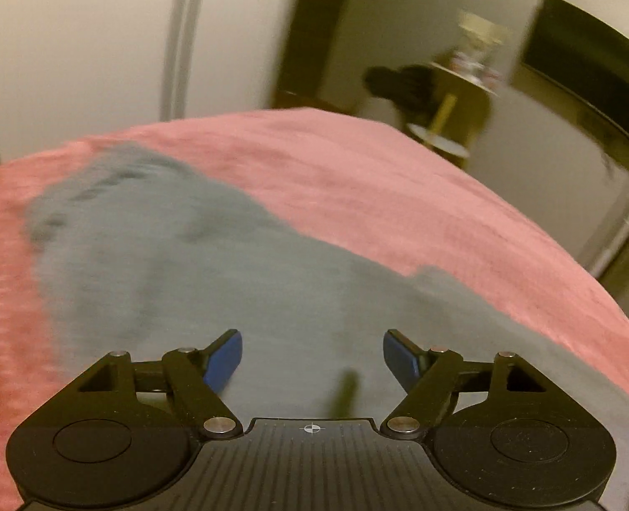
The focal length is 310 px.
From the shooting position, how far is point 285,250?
25.9 centimetres

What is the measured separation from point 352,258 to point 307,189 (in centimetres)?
11.8

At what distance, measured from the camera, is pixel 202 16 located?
84.2 centimetres

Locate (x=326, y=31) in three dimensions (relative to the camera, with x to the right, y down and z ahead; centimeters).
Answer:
(9.7, -182.4, 205.4)

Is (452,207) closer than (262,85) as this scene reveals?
Yes

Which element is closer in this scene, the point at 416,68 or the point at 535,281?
the point at 535,281

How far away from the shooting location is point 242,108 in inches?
50.18

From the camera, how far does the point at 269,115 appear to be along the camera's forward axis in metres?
0.52

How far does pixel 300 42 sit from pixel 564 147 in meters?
2.15

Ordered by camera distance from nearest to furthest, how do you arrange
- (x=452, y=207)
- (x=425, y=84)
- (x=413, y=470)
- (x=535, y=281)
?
(x=413, y=470) → (x=535, y=281) → (x=452, y=207) → (x=425, y=84)

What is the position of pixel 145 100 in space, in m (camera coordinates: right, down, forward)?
(-0.625, -0.578, 0.932)

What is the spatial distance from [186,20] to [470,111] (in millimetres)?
1603

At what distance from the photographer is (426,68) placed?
1.61 m

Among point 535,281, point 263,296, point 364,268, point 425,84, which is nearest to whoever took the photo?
point 263,296

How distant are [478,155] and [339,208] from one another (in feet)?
5.82

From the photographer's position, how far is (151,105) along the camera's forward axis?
3.156ft

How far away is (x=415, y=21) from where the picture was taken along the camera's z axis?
1592mm

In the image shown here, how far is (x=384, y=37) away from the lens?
5.903ft

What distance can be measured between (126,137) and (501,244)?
0.55m

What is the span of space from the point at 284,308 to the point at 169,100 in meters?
1.14

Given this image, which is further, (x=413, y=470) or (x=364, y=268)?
(x=364, y=268)

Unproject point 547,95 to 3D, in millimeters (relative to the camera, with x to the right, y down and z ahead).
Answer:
(1338, -920, 1233)

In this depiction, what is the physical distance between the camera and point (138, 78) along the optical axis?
2.799 ft
